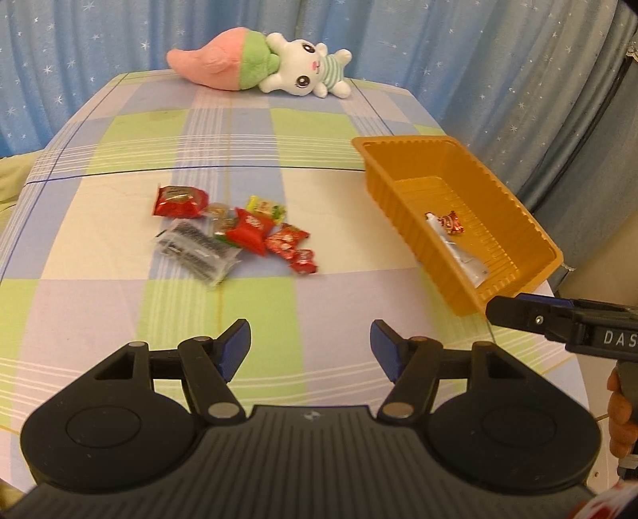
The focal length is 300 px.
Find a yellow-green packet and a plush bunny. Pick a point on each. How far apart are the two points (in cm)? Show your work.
Yellow-green packet: at (266, 208), depth ≈ 33.0 cm
Plush bunny: at (259, 66), depth ≈ 46.7 cm
Offset in the image plane ≈ 29.6 cm
Depth offset = 46.7 - 33.0 = 13.7 cm
Distance = √(offset in the image plane² + depth offset²) = √(29.6² + 13.7²) = 32.6 cm
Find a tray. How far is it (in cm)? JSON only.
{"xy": [518, 215], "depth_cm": 34.9}
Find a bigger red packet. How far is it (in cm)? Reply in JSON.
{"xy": [251, 231], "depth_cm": 28.3}
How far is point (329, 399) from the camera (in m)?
0.228
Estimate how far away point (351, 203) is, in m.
0.376
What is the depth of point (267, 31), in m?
0.563
